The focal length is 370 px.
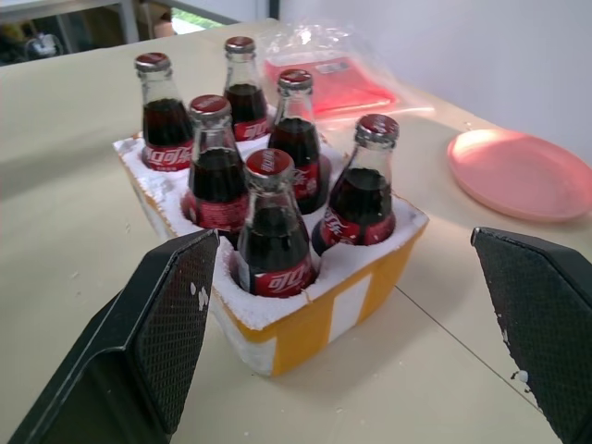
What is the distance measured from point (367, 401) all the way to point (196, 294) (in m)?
0.231

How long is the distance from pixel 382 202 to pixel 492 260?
0.514 feet

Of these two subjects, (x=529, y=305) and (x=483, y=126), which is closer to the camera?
(x=529, y=305)

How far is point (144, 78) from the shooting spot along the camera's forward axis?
0.931 ft

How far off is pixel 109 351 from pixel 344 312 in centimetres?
22.7

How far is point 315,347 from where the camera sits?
0.282m

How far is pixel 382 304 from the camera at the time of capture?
1.070 ft

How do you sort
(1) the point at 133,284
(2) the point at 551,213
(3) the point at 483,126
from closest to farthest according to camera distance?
1. (1) the point at 133,284
2. (2) the point at 551,213
3. (3) the point at 483,126

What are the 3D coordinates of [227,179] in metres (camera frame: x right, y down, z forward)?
(-0.045, -0.029, 0.255)

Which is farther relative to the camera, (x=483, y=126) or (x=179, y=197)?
(x=483, y=126)

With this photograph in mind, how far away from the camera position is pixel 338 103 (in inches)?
22.36

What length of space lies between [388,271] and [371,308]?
1.95 inches

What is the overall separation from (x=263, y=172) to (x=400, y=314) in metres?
0.198

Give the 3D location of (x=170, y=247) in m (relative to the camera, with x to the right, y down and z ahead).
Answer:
(-0.027, 0.006, 0.083)

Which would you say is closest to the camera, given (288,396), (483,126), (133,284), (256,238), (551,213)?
(133,284)

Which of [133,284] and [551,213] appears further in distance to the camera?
[551,213]

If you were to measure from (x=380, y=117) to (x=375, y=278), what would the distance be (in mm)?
113

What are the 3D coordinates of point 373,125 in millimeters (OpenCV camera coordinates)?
(50, -59, 224)

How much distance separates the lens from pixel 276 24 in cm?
89.5

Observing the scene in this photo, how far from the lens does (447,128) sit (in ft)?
1.864

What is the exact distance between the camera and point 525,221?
409mm

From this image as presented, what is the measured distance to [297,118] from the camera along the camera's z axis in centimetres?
28.2

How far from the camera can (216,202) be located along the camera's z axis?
26.1cm
